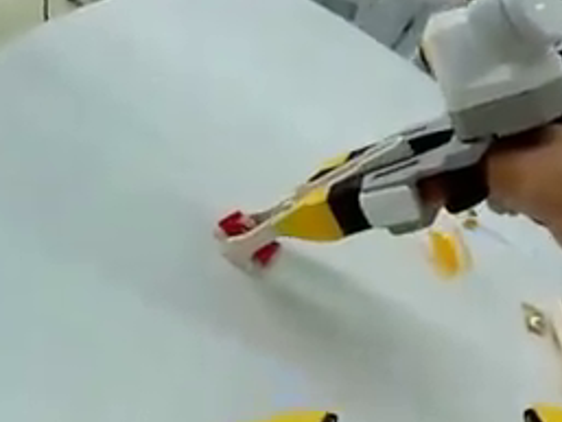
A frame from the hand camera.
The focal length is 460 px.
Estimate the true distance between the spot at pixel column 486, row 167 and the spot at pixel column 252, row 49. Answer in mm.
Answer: 475mm
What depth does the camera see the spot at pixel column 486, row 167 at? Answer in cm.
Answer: 21.3cm
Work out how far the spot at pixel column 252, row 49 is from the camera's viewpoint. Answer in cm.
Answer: 61.8cm
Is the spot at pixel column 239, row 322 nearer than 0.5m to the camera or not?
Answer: yes
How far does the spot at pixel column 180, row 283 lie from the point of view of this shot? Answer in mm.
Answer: 286mm
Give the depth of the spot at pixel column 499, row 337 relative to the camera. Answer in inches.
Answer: 15.6in
